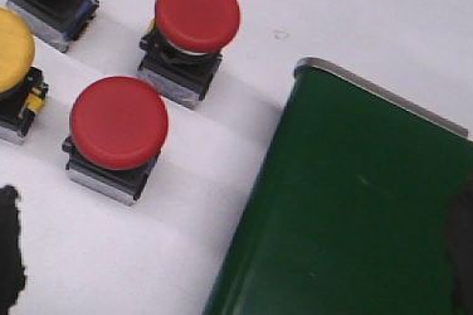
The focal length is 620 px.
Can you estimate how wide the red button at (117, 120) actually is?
0.037 m or so.
